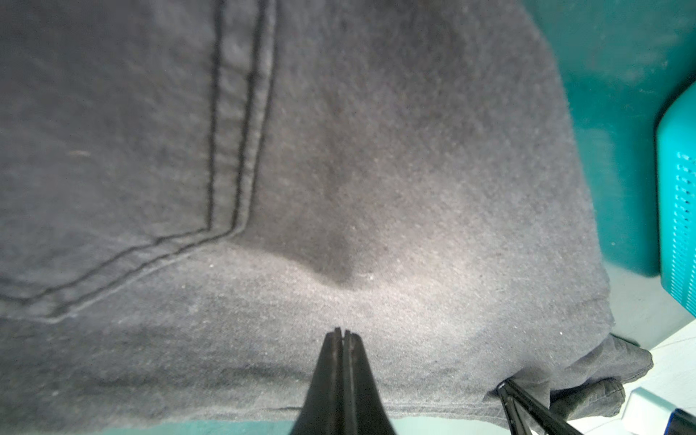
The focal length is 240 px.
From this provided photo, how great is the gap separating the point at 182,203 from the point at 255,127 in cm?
3.3

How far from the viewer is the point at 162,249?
0.268 feet

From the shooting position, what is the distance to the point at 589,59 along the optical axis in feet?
0.30

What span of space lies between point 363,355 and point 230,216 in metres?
0.06

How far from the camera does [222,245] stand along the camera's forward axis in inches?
3.51

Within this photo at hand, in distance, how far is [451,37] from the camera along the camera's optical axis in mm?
69

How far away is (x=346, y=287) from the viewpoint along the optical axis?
0.12 metres

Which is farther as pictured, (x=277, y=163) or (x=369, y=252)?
(x=369, y=252)

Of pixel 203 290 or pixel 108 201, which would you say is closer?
pixel 108 201

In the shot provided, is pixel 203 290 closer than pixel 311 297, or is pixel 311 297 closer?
pixel 203 290

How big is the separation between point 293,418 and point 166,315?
0.427 ft

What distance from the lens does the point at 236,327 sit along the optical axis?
11.3cm

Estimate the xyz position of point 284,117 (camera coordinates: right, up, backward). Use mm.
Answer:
(-18, 26, -71)

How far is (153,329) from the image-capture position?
3.76 inches

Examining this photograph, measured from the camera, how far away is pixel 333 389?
0.07 metres

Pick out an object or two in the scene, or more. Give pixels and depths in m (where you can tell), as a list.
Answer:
- cloth (376,151): 0.086 m
- teal plastic basket (678,188)

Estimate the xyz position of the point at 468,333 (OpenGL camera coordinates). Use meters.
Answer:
(0.082, -0.076, -0.164)

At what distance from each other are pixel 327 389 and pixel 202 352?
0.08 m
